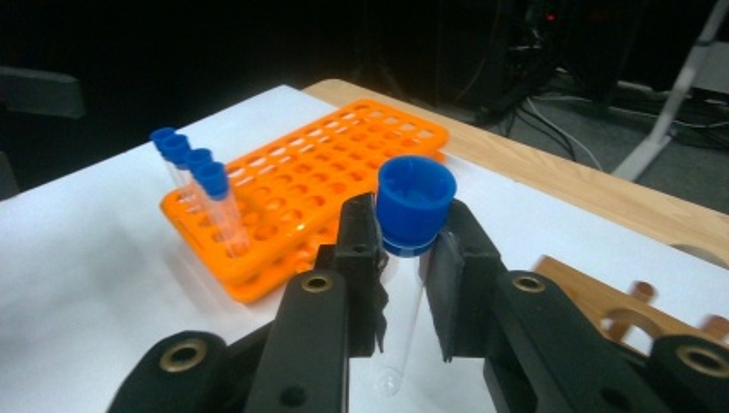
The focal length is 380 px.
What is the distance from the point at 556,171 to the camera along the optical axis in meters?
0.406

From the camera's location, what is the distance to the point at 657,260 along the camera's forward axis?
11.06 inches

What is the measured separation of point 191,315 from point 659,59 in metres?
2.163

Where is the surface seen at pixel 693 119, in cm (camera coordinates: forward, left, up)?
(154.0, -137.0, 35.9)

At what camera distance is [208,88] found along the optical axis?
3.712 ft

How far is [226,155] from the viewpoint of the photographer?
44.8 cm

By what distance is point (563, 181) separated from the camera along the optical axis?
1.285 feet

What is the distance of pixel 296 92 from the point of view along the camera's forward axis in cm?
57.2

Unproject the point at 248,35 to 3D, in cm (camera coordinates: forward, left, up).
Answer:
(120.1, 37.2, 55.1)

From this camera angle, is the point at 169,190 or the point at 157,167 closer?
the point at 169,190

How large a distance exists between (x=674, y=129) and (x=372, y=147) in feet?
5.630

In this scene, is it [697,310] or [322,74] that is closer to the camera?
[697,310]

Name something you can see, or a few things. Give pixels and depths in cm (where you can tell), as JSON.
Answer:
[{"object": "white table", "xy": [86, 284], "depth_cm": 31.0}, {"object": "clear test tube", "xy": [401, 317]}]

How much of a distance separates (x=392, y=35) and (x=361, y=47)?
0.443ft

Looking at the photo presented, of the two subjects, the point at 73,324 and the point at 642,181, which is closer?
the point at 73,324

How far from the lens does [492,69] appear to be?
57.51 inches

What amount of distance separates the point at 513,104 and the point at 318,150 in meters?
1.576

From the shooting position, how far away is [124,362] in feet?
0.832
